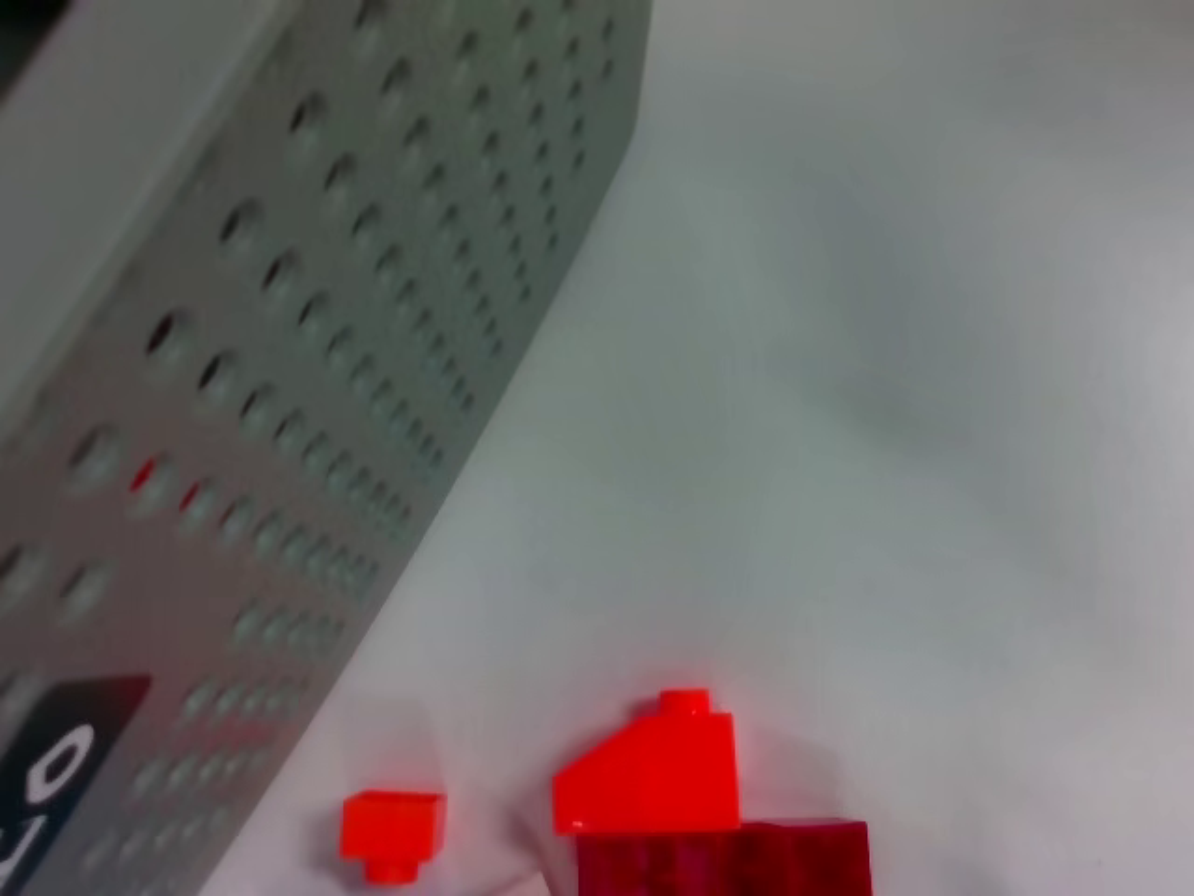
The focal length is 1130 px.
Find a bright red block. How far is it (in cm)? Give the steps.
Pixel: (661, 775)
Opposite edges: (570, 765), (734, 759)
Apparent size = √((734 - 570)² + (765 - 759)²) = 164 px
Physical size ≈ 2.8 cm
Depth = focal length · physical size / apparent size = 1130 · 2.8 / 164 = 19.3 cm
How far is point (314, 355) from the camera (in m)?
0.115
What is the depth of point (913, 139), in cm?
22.7
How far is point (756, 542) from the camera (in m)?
0.211
